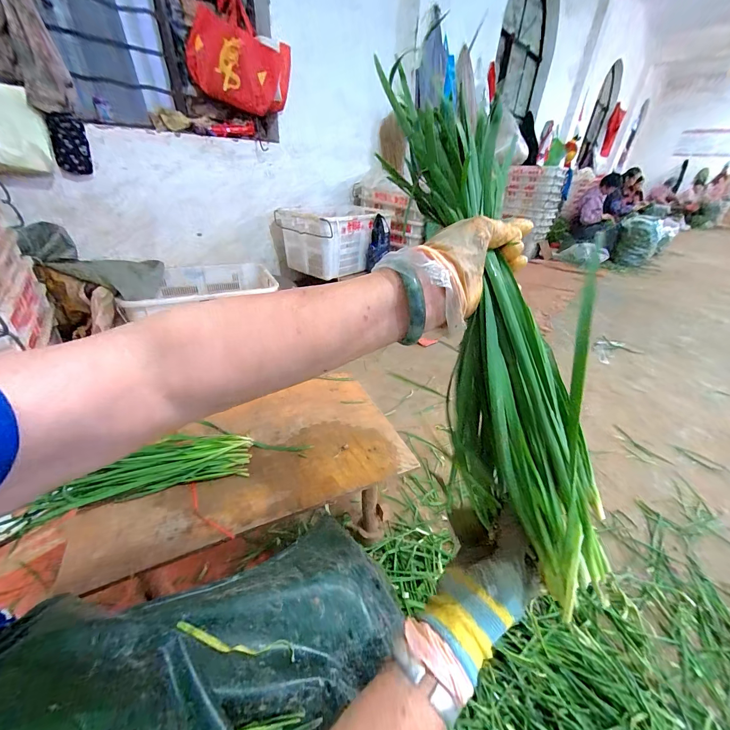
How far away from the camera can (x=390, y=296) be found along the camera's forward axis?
22.6 cm

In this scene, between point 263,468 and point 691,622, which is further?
point 691,622

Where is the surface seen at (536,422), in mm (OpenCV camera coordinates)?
(135, 45, 248)

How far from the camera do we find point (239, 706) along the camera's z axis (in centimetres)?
31.7

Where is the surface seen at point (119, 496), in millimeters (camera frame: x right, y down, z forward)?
(-444, 239, 571)

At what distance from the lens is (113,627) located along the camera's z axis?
0.27 meters

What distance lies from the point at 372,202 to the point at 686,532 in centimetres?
238.7

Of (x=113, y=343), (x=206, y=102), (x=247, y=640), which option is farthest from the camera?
(x=206, y=102)

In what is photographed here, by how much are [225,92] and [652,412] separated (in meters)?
2.50

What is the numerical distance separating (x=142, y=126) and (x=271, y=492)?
1.77 meters

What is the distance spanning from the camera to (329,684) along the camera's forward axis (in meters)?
0.34

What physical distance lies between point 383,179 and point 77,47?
1.59 m

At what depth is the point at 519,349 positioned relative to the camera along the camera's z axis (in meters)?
0.25

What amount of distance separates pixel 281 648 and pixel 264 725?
59 mm

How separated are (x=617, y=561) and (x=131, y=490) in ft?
4.01

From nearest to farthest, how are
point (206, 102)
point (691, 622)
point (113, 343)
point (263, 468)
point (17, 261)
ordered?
point (113, 343) < point (263, 468) < point (691, 622) < point (17, 261) < point (206, 102)

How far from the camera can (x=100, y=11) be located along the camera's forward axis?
1.27 m

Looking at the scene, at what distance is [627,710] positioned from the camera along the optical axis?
0.58 meters

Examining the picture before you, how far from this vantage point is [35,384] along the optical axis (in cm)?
16.4

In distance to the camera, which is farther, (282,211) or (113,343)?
(282,211)

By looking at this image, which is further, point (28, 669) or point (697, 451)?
point (697, 451)

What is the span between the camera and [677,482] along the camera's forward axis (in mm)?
1103

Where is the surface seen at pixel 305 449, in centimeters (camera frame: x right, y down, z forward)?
(-13.0, 18.5, 69.2)
